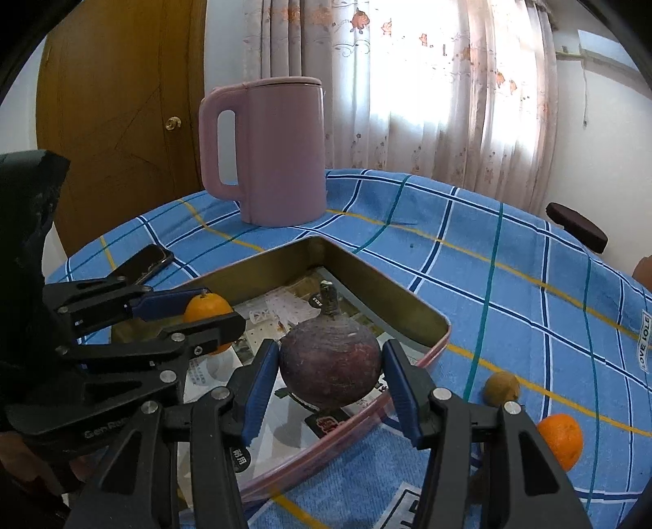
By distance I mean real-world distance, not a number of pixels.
The distance of point (328,269) from point (309,275) is about 2 centimetres.
In the real scene, point (444,432) and point (359,230) are separated by 30 centimetres, point to point.
Point (263,230) appears at a camera distance of 34 centimetres.
